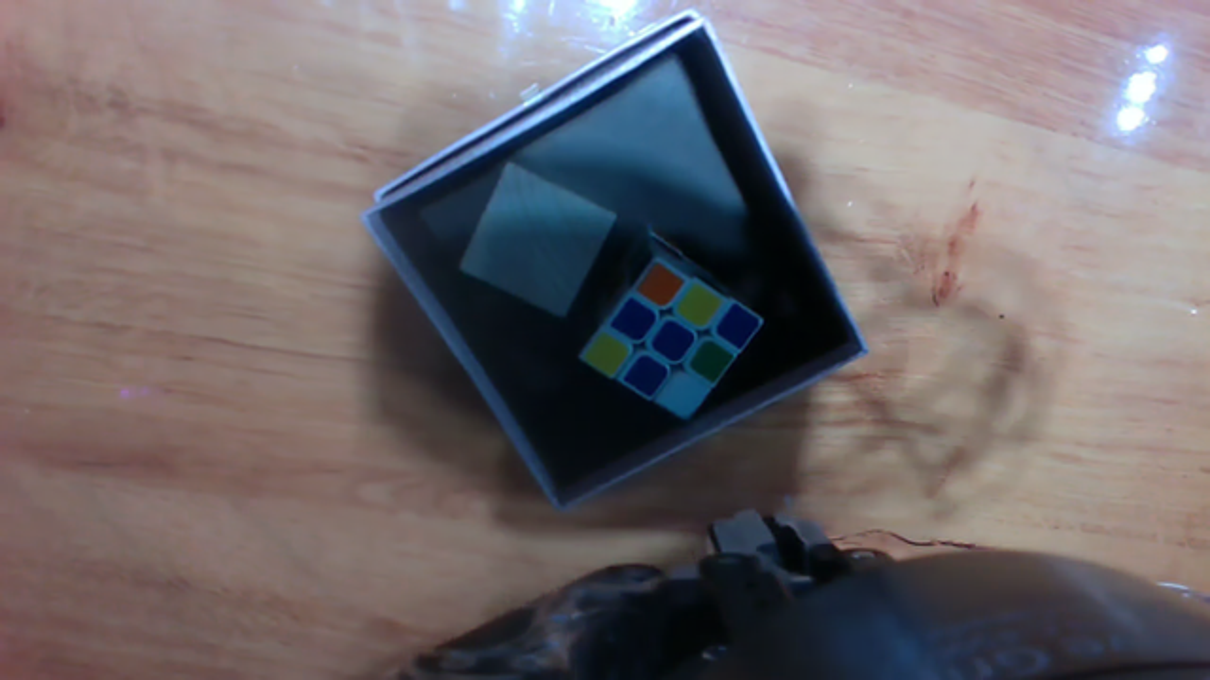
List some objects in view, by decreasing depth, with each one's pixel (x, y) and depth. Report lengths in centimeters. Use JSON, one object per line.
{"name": "open box", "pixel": [621, 263], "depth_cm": 40.2}
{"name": "rubik's cube", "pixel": [670, 339], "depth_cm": 35.1}
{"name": "white square block", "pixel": [537, 240], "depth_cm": 34.4}

